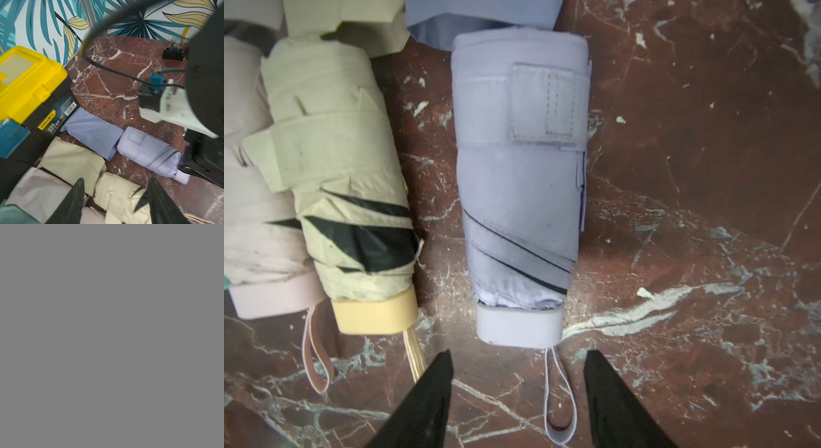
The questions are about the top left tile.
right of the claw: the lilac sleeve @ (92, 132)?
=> no
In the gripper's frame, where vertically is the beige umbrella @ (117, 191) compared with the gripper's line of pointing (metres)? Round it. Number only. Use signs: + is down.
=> +0.15
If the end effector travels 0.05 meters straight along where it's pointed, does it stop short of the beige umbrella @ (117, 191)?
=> yes
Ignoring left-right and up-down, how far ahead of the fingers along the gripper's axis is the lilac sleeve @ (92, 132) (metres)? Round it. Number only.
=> 0.21
